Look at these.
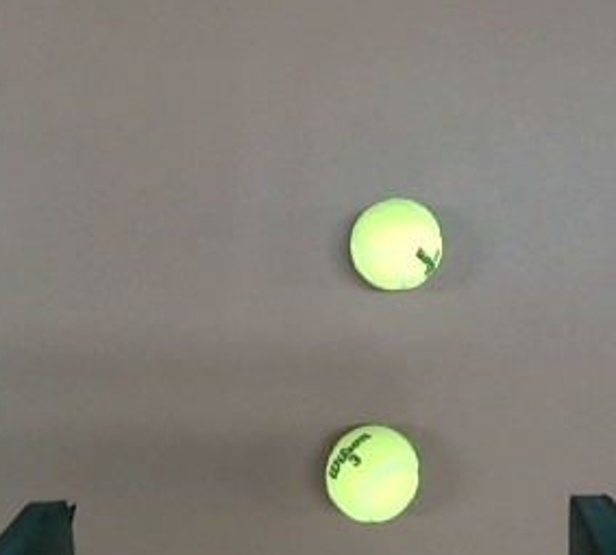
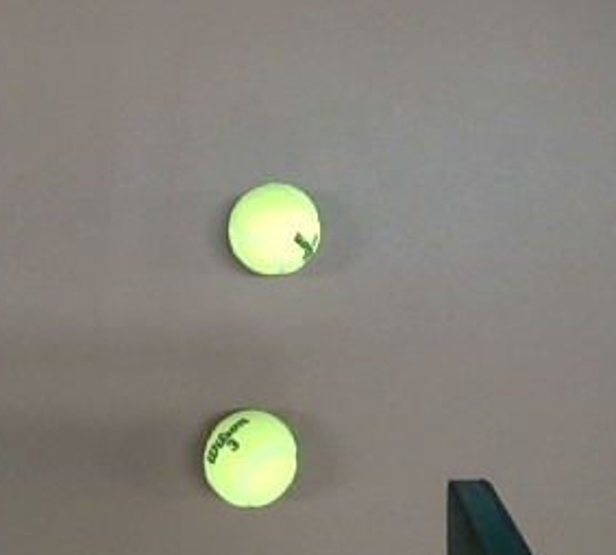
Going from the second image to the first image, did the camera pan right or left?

Left

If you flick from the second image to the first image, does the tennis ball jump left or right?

Right

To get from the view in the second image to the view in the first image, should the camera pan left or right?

Left

